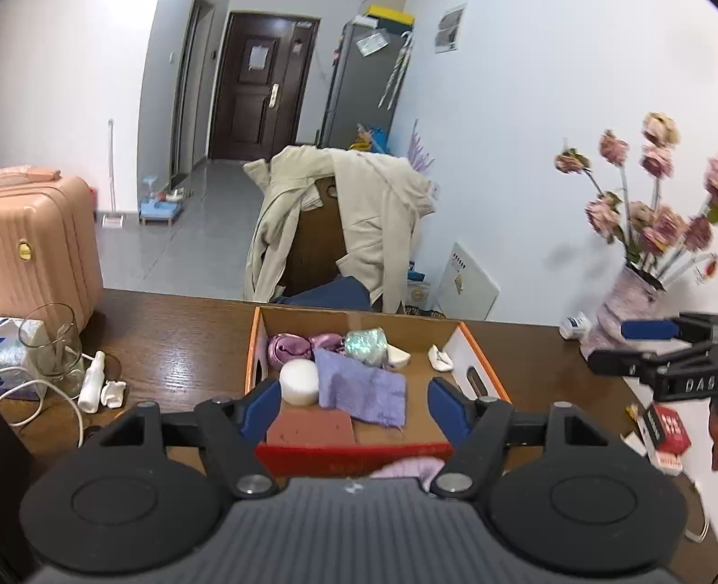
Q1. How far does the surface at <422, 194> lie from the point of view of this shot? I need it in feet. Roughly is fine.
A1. 3

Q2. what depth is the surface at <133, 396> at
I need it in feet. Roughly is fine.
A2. 1

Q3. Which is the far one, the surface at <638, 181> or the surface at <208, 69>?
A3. surface at <208, 69>

